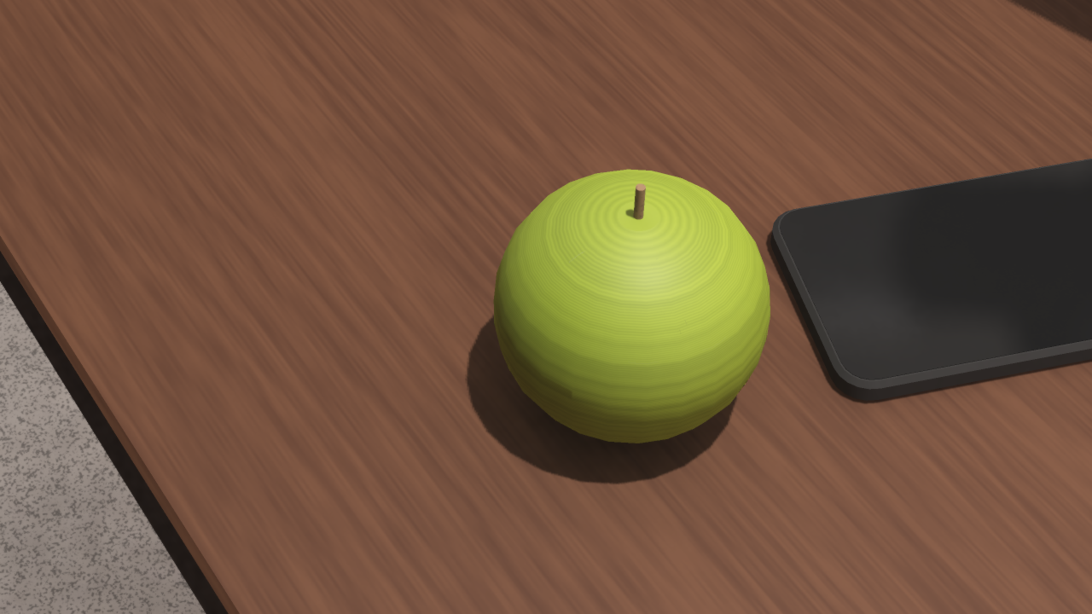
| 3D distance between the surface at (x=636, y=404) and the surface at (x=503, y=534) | 5.1 cm |
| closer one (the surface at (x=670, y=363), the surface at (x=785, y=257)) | the surface at (x=670, y=363) |
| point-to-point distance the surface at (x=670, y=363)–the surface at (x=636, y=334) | 1.2 cm |
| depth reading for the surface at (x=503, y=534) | 47.9 cm |
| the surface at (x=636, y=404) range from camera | 46.2 cm |
